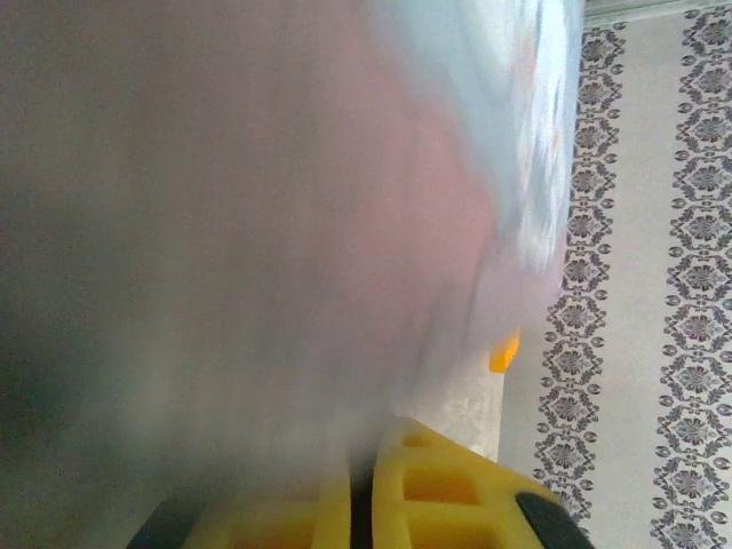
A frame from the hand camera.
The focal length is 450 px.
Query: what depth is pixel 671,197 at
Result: Roughly 0.547 m from the viewpoint.
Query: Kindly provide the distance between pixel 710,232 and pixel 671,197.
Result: 0.059 m
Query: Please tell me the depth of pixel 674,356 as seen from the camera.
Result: 0.529 m or so.
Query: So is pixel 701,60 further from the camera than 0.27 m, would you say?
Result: Yep
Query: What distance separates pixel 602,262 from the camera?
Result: 0.573 m.
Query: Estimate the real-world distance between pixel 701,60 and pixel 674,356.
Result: About 0.364 m, straight-line.
